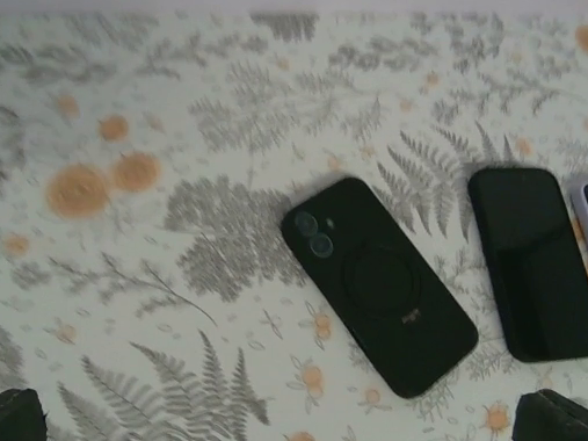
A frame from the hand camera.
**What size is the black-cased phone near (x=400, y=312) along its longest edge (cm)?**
about 14.9 cm

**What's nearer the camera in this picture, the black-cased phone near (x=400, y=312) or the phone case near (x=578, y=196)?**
the black-cased phone

